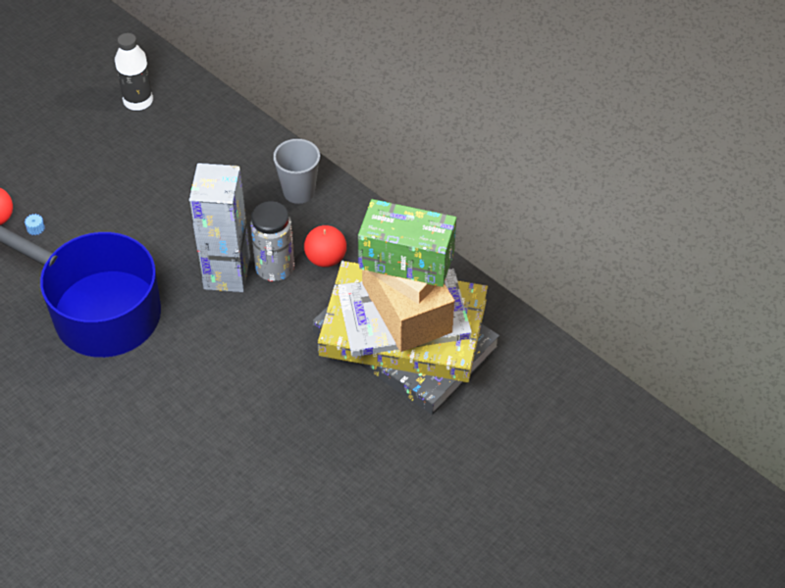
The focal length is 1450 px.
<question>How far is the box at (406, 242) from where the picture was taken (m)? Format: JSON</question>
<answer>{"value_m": 1.99}</answer>
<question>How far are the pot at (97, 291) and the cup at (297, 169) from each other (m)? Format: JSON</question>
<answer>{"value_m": 0.39}</answer>
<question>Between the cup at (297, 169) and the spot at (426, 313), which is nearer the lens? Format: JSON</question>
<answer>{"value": "spot at (426, 313)"}</answer>
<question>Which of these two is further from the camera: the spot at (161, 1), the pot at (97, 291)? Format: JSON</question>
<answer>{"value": "spot at (161, 1)"}</answer>
